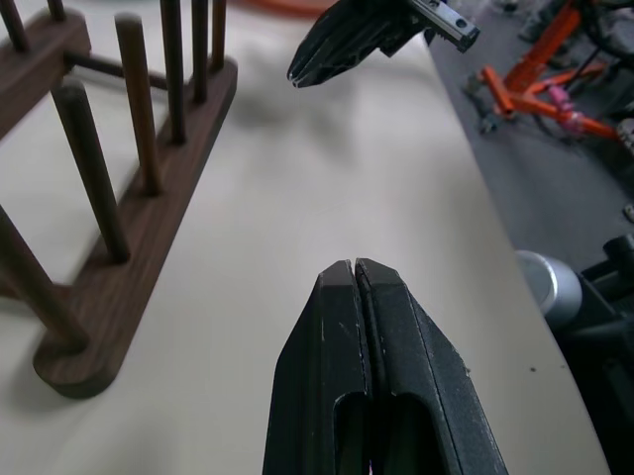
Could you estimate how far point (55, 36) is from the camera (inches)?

9.6 inches.

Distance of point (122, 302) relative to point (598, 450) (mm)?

228 millimeters.

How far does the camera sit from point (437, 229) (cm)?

25.0 centimeters.

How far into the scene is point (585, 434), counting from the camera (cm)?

18.9 centimeters.

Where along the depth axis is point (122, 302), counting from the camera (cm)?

15.5 centimeters.

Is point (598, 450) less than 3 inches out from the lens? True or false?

False.

